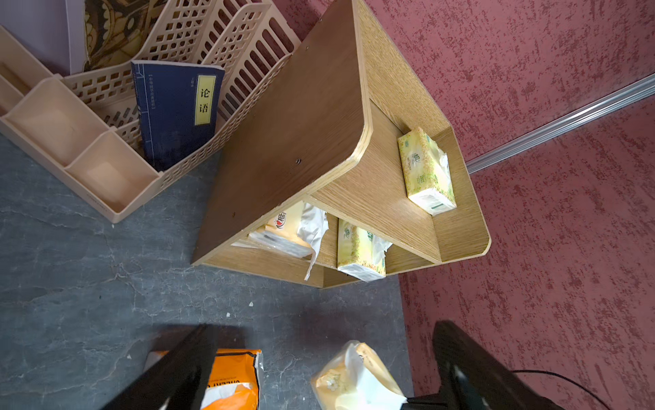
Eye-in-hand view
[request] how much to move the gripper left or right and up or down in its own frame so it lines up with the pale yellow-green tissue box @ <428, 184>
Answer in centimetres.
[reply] right by 16 centimetres; down by 5 centimetres
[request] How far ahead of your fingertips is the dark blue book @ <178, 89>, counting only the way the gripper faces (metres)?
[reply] 0.34 metres
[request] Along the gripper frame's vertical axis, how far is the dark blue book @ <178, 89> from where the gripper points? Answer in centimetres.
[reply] up by 7 centimetres
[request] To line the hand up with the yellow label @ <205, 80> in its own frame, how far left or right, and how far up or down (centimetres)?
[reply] left by 20 centimetres; up by 9 centimetres
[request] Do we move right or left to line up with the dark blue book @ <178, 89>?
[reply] left
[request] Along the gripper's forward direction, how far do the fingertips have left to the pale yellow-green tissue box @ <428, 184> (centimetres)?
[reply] 28 centimetres
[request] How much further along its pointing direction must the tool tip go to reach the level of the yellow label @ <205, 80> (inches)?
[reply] 15 inches
